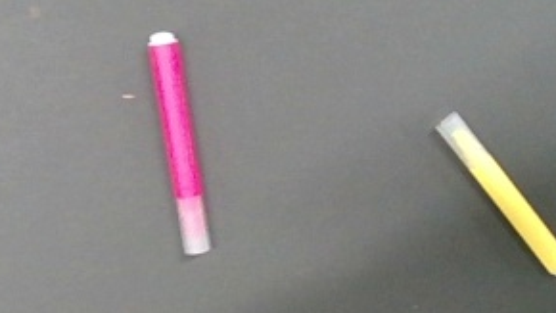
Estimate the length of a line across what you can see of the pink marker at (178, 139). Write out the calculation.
True span ≈ 13.5 cm
Edge pixels: (161, 32), (198, 254)
Span in the image = √((198 - 161)² + (254 - 32)²) = 225 px
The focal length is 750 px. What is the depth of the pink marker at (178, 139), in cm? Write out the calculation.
Depth = focal length · true span / span in the image = 750 · 13.5 / 225 = 45.0 cm
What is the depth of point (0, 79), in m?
0.439
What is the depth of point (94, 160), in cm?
45.4
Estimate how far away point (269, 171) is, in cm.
46.4
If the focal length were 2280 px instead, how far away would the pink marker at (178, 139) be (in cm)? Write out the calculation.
Depth = focal length · true span / span in the image = 2280 · 13.5 / 225 = 136.8 cm
